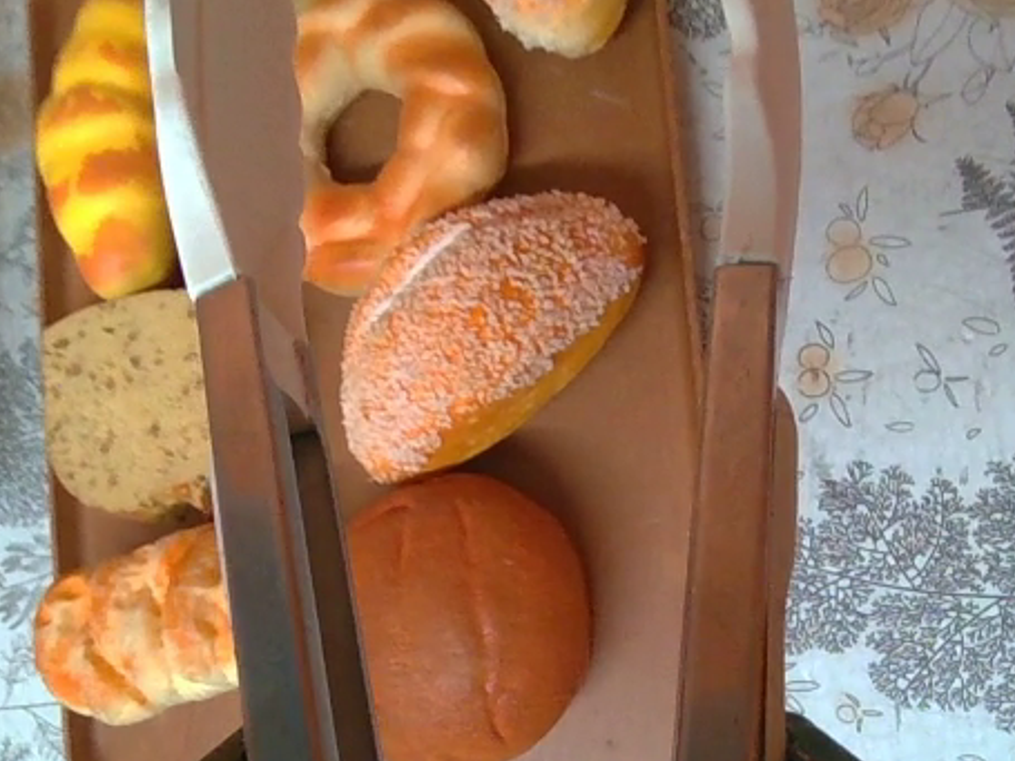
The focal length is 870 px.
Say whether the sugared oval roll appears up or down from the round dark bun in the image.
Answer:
up
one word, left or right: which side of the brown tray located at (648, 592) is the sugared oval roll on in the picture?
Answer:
left
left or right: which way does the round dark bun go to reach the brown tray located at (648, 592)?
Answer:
right
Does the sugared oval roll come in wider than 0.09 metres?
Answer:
no
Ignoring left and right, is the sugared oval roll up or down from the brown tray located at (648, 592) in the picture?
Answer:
up
